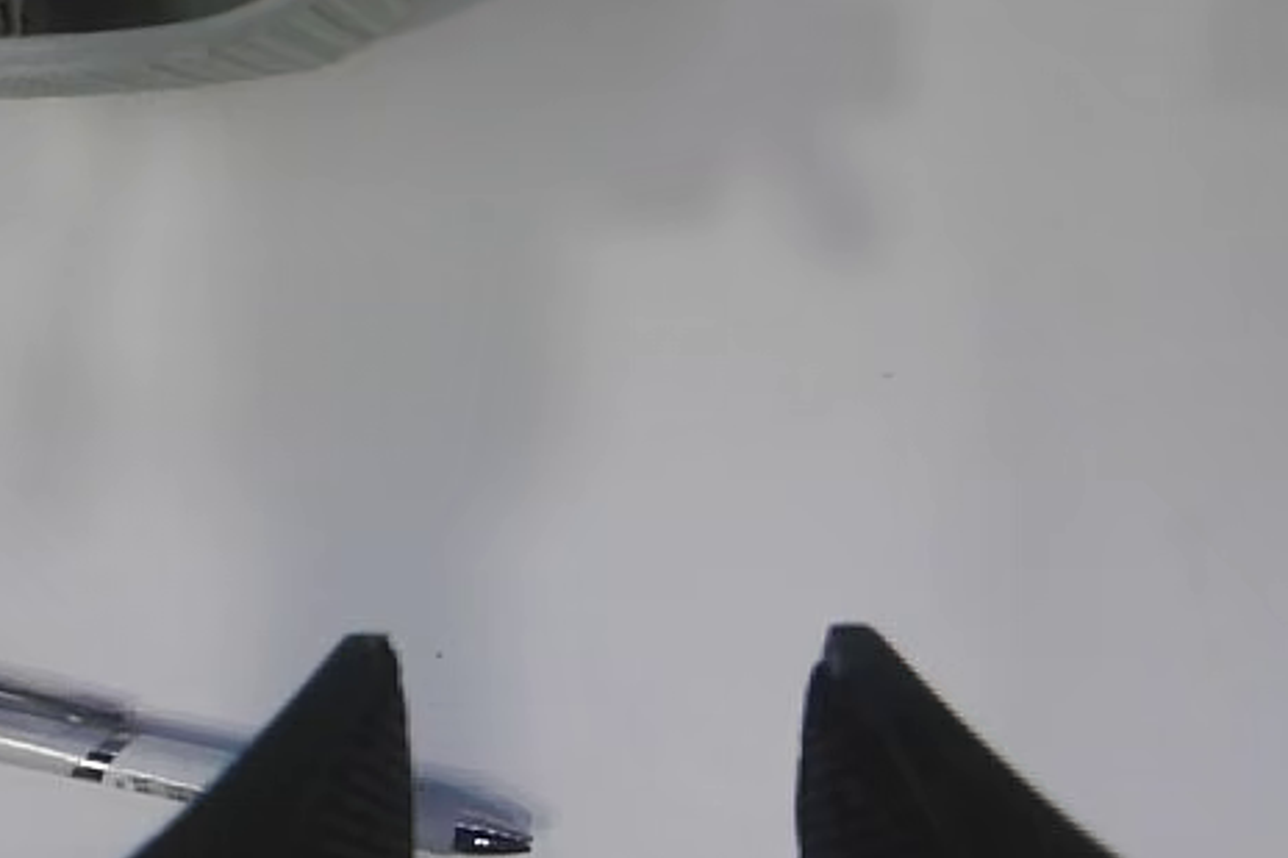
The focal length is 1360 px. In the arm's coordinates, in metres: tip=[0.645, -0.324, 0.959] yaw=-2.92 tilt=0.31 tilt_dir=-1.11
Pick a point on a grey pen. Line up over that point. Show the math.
Grey pen: at (26, 720)
Going straight down, the gripper lands at: (643, 403)
Gap right in the picture ≈ -0.128 m
Gap up in the picture ≈ -0.066 m
Picture right, in the arm's axes = (cos(yaw), sin(yaw)) = (cos(-2.92), sin(-2.92)) = (-0.976, -0.220)
Picture up, in the arm's axes = (-sin(yaw), cos(yaw)) = (0.220, -0.976)
Move = gap right * picture right + gap up * picture up = -0.128 * (-0.976, -0.220) + (-0.066) * (0.220, -0.976) = (0.110, 0.093) m
New position = tip + move = (0.645, -0.324) + (0.110, 0.093) = (0.755, -0.231) m
Distance to move = sqrt(0.110^2 + 0.093^2) = 0.144 m
Lined up before moving (within 0.02 m)? 0.144 >= 0.02, so no
